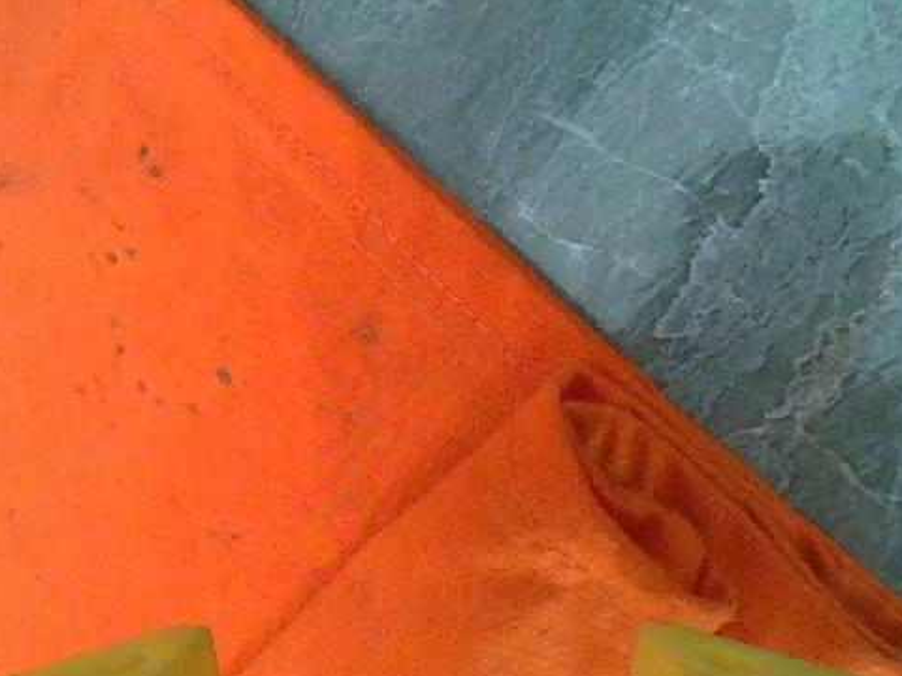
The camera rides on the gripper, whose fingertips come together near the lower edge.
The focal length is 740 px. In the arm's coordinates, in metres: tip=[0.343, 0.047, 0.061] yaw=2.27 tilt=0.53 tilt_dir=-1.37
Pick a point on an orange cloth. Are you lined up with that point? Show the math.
Orange cloth: at (159, 339)
Going straight down, the gripper lands at: (505, 564)
Error right in the image ≈ -0.084 m
Error up in the image ≈ 0.029 m
Image right, in the arm's axes = (cos(yaw), sin(yaw)) = (cos(2.27), sin(2.27)) = (-0.644, 0.765)
Image up, in the arm's axes = (-sin(yaw), cos(yaw)) = (-0.765, -0.644)
Move = error right * image right + error up * image up = -0.084 * (-0.644, 0.765) + 0.029 * (-0.765, -0.644) = (0.032, -0.083) m
Goal = tip + move = (0.343, 0.047) + (0.032, -0.083) = (0.375, -0.036) m
Distance to move = sqrt(0.032^2 + (-0.083)^2) = 0.089 m
Lined up (within 0.02 m)? 0.089 >= 0.02, so no
